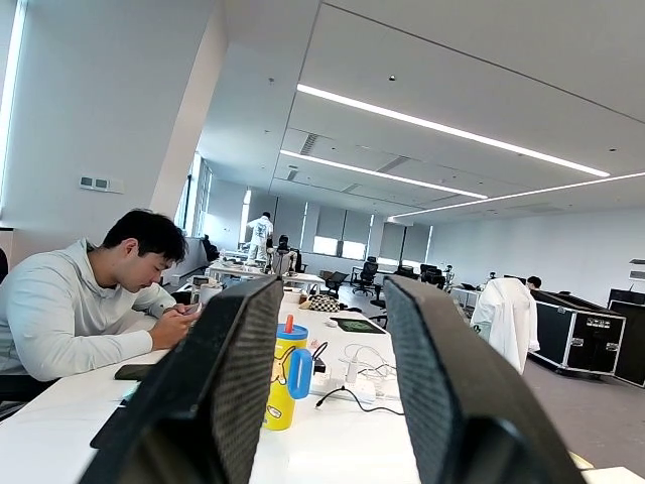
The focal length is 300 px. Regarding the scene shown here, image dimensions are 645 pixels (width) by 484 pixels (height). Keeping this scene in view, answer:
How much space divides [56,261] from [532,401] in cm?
115.9

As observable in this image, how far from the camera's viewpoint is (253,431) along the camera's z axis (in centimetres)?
7.6

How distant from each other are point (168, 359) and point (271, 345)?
0.105 ft

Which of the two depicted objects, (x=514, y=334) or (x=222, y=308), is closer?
(x=222, y=308)

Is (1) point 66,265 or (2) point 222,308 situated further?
(1) point 66,265

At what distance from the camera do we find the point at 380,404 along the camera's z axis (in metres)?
0.82

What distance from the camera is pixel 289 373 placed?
62.4 centimetres

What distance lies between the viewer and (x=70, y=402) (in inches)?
24.58

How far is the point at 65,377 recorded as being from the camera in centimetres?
72.0

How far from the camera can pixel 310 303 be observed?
192.0 cm

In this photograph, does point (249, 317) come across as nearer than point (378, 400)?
Yes

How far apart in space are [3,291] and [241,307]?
1.16 metres

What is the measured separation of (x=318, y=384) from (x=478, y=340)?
2.743 feet

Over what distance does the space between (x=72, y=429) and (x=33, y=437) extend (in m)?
0.06

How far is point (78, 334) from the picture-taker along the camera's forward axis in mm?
902

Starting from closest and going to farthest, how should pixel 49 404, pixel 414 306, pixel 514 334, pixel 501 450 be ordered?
pixel 501 450, pixel 414 306, pixel 49 404, pixel 514 334

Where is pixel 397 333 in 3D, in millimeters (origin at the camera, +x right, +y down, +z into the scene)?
(19, 19, 84)

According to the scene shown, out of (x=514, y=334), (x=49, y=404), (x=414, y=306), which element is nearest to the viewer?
(x=414, y=306)

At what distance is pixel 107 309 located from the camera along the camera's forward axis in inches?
40.34

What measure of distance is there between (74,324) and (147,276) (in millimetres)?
239

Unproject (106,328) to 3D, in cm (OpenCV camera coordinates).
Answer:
(-73.2, 21.0, 100.5)

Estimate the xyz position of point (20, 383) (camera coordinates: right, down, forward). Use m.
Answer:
(-0.777, 0.300, 0.756)

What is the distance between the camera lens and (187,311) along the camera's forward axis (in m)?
1.08
